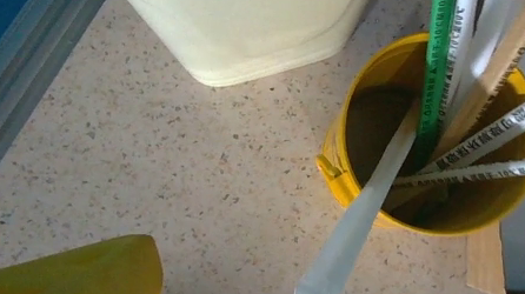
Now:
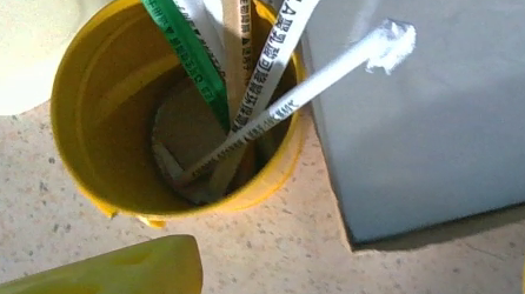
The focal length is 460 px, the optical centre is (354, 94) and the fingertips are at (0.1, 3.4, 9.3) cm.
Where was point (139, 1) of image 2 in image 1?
[425, 41]
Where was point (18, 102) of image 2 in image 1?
[225, 79]
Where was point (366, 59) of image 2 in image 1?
out of view
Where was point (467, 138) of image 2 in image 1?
out of view
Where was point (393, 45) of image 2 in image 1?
out of view
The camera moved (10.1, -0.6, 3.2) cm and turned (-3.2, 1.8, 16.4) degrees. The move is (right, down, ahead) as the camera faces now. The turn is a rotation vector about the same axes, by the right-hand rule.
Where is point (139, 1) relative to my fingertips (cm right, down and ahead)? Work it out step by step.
Same point in image 1: (425, 41)
Lens distortion: small
With the camera's turn undone = (425, 41) rotated by (3.2, -1.8, -16.4) degrees = (389, -1)
Shift in x = 389 - 139 = 250 px
Pixels from centre = 389 - 354 = 35 px
Depth = (focal length · move right - pixels from centre · move ahead) / shift = (460 · 10.1 - 35 · 3.2) / 250 = (4646 - 112) / 250 = 4534 / 250 = 18.1 cm
Right of the camera = (x - centre x) · depth / focal length = (139 - 354) · 18.1 / 460 = -8.5 cm
Down from the camera = (y - centre y) · depth / focal length = (1 - 94) · 18.1 / 460 = -3.7 cm
From the fingertips = (right, down, depth) - fingertips = (-8.5, -3.7, 18.1) - (0.1, 3.4, 9.3) = (-8.6, -7.1, 8.8) cm
Between the fingers? no
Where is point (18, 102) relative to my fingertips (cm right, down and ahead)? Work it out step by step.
Same point in image 1: (225, 79)
Lens distortion: small
With the camera's turn undone = (225, 79) rotated by (3.2, -1.8, -16.4) degrees = (207, 93)
Shift in x = 207 - 18 = 189 px
Pixels from centre = 207 - 354 = -147 px
Depth = (focal length · move right - pixels from centre · move ahead) / shift = (460 · 10.1 - (-147) · 3.2) / 189 = (4646 - (-470.4)) / 189 = 5116.4 / 189 = 27.1 cm
Right of the camera ≈ -20.1 cm
Down from the camera ≈ 0.5 cm
From the fingertips = (right, down, depth) - fingertips = (-20.1, 0.5, 27.1) - (0.1, 3.4, 9.3) = (-20.2, -2.9, 17.8) cm
Between the fingers? no
